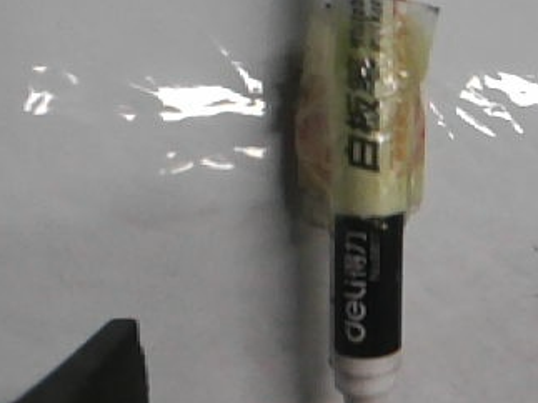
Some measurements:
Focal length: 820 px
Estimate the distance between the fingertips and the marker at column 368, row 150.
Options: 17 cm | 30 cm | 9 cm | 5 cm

5 cm

